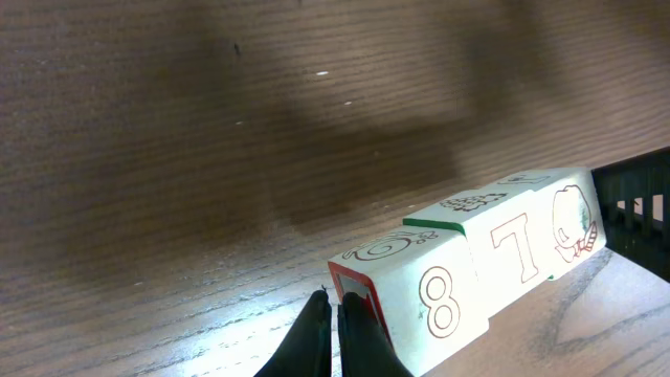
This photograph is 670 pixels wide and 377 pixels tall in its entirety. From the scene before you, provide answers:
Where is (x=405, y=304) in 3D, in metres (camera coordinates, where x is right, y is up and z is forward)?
(0.017, -0.028, 0.083)

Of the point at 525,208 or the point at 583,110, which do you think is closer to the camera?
the point at 525,208

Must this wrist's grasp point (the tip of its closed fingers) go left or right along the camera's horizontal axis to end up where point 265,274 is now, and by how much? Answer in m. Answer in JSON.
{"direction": "left", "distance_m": 0.030}

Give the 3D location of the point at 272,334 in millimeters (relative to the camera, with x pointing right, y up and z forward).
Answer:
(-28, -63, 146)

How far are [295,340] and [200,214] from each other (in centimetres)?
9.0

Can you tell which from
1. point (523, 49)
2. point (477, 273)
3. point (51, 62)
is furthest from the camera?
point (523, 49)

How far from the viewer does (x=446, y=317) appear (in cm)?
8.7

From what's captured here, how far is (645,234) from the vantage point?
4.37 inches

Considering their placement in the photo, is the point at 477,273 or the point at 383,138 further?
the point at 383,138

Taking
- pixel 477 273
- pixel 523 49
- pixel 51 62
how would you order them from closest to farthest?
pixel 477 273 → pixel 51 62 → pixel 523 49

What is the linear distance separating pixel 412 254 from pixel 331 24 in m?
0.119

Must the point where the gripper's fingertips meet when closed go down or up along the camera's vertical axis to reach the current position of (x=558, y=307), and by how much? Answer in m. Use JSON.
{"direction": "down", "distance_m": 0.036}

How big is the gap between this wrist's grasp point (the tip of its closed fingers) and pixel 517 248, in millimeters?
56

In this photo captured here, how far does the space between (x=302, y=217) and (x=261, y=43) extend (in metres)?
0.078

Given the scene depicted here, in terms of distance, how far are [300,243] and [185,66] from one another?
0.088 metres

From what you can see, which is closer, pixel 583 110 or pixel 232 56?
pixel 232 56

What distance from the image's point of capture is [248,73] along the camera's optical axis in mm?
146

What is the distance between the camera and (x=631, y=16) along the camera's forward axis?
22.3cm

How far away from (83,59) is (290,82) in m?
0.079

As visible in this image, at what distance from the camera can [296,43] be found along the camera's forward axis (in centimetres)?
15.3

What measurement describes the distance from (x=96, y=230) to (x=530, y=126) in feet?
0.718

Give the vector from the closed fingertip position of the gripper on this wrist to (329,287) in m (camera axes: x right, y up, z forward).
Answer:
(-0.003, -0.011, 0.060)

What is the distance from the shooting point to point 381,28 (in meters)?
0.166

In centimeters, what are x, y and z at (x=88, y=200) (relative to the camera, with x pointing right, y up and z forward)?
(-9.3, -0.4, 12.6)

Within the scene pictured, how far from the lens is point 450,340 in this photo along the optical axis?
0.087 m

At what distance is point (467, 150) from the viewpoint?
180mm

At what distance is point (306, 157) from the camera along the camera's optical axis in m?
0.153
